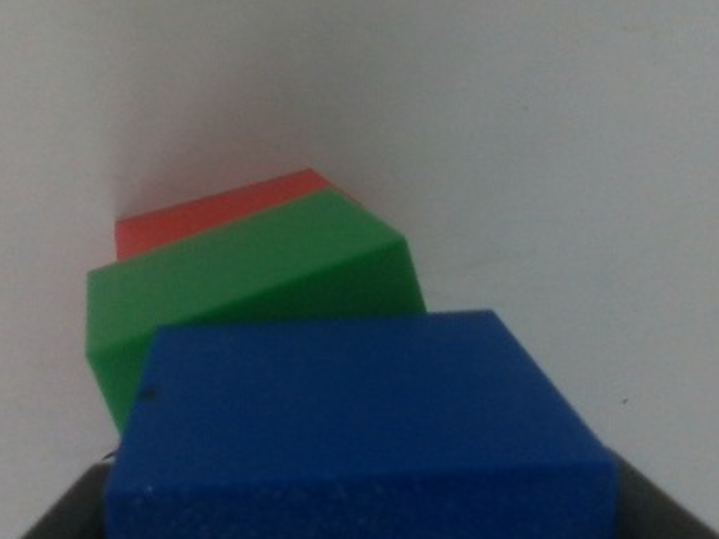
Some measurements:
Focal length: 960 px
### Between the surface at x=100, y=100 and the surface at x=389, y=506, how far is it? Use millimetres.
148 millimetres

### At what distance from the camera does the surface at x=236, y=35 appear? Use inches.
9.0 inches

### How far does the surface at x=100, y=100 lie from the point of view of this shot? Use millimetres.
219 millimetres

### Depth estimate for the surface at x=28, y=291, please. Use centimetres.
22.1 centimetres

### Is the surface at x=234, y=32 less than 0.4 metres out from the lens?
yep

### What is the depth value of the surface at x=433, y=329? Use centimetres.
15.1 centimetres

